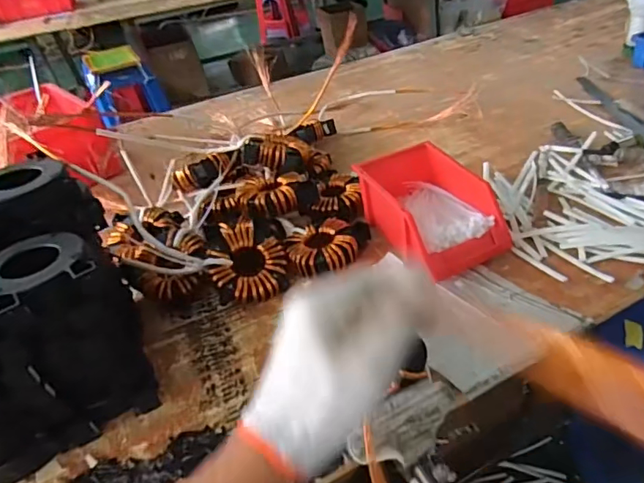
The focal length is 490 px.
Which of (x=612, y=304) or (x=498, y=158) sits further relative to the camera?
(x=498, y=158)

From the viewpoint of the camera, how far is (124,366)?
0.663 metres

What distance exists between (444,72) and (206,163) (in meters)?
0.901

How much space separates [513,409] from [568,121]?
0.759 metres

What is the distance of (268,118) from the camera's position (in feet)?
4.445

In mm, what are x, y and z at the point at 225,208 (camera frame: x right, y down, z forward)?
(-172, -60, 976)

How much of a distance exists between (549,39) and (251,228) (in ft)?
4.685

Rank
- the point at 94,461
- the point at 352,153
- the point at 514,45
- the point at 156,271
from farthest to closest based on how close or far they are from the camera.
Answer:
the point at 514,45 > the point at 352,153 > the point at 156,271 > the point at 94,461

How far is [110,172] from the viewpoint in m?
1.214

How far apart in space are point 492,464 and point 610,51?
1.346 meters

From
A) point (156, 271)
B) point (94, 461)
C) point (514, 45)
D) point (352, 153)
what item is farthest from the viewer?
point (514, 45)

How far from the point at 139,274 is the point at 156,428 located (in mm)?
279

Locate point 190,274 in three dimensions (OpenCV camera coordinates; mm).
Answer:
(-198, 55, 820)

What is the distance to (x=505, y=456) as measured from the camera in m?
1.229

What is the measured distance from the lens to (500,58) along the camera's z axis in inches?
62.26

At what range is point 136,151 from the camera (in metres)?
1.247

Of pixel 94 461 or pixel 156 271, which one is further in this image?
pixel 156 271

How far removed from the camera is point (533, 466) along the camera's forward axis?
1.229 meters

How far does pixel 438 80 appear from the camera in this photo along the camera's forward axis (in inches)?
59.16

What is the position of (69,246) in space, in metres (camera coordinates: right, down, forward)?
(-0.283, 0.009, 0.631)

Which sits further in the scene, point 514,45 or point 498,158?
point 514,45

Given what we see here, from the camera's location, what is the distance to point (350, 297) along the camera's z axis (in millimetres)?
290

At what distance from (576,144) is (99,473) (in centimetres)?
103.1
